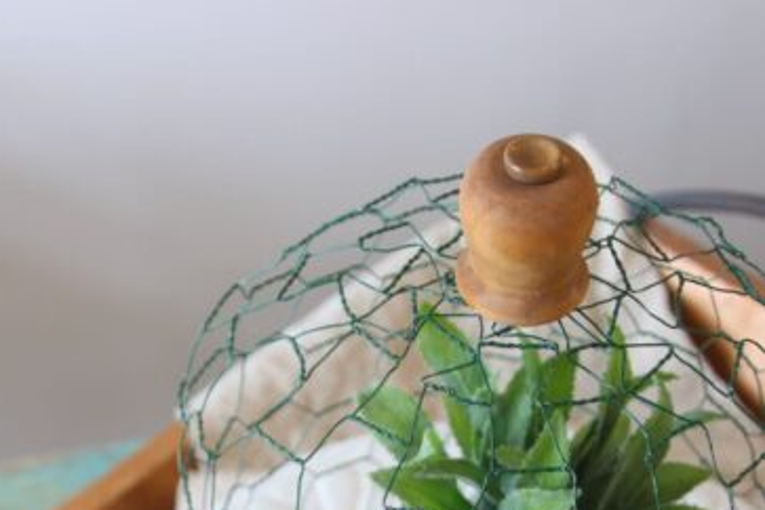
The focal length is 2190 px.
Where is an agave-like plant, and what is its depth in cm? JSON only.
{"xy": [534, 479], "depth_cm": 59.8}
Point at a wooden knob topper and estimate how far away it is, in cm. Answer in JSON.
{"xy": [525, 230], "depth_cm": 50.8}
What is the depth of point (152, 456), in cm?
82.1
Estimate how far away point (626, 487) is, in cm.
61.4
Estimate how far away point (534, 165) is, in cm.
51.0
